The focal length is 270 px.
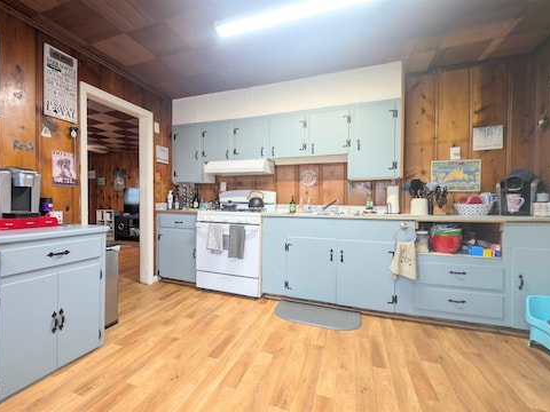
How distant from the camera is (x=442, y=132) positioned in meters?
3.12

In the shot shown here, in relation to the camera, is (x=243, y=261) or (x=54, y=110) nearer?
(x=54, y=110)

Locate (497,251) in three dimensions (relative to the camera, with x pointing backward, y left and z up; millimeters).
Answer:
(-2459, -1815, -377)

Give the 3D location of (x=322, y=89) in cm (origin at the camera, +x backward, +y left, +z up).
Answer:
(-313, -51, 133)

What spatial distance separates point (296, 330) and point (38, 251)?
1.95 metres

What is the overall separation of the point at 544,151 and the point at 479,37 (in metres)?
1.19

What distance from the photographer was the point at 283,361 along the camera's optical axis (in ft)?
6.04

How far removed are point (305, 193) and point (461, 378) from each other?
218 centimetres

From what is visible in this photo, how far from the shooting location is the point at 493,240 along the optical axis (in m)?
2.68

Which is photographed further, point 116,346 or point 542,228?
point 542,228

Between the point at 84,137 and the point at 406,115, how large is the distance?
3431 mm

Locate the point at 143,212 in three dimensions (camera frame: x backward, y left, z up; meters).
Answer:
(-3.30, 1.74, -0.08)

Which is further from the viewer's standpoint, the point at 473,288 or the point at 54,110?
the point at 473,288

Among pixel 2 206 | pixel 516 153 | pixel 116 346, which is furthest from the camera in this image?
pixel 516 153

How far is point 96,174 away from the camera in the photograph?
702 centimetres

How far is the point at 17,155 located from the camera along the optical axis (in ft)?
6.06

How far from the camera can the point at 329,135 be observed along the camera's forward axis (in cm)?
308

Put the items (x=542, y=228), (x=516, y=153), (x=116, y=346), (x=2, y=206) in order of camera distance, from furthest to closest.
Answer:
1. (x=516, y=153)
2. (x=542, y=228)
3. (x=116, y=346)
4. (x=2, y=206)

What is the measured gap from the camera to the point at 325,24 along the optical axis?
2253 mm

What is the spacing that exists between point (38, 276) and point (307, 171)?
2841mm

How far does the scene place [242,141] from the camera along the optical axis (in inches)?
133

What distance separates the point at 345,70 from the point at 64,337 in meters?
3.48

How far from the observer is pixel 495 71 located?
9.82ft
